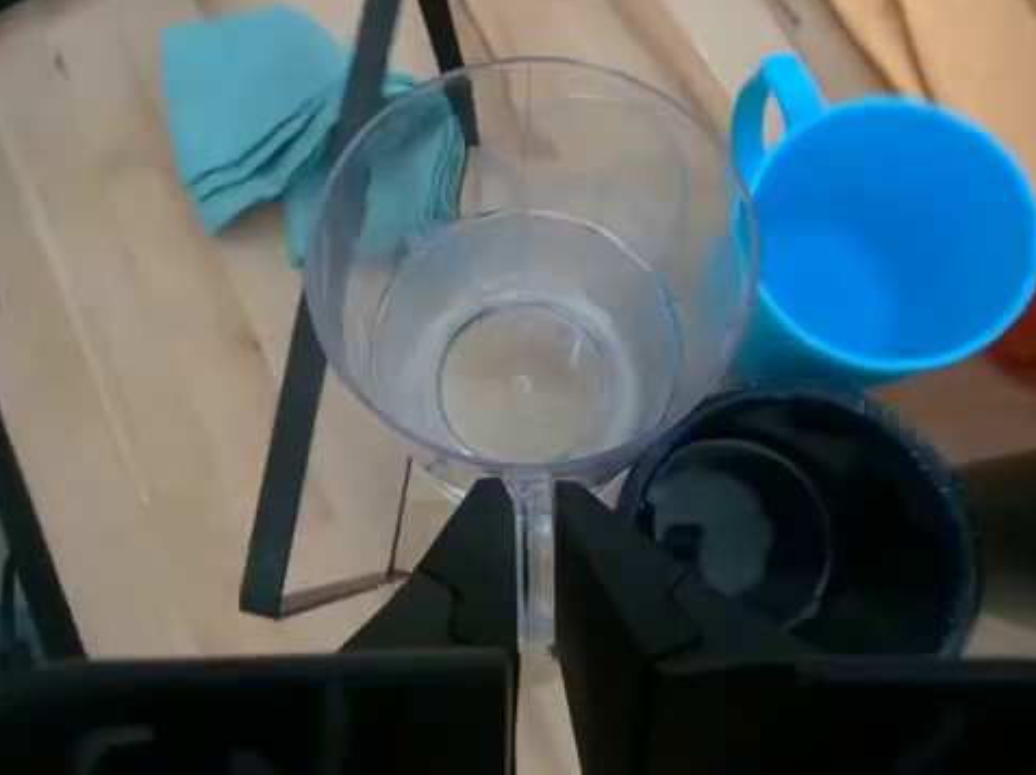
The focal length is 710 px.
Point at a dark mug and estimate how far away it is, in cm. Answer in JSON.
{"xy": [798, 515], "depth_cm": 28.0}
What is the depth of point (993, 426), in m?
0.287
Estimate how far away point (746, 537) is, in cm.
28.5
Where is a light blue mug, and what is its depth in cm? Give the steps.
Pixel: (885, 233)
Opposite edges: (825, 365), (920, 102)
Apparent size = sqrt((920 - 825)**2 + (365 - 102)**2) = 280 px
Physical size ~ 8.8 cm
Depth = focal length * physical size / apparent size = 710 * 8.8 / 280 = 22.3 cm
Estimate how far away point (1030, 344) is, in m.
0.271
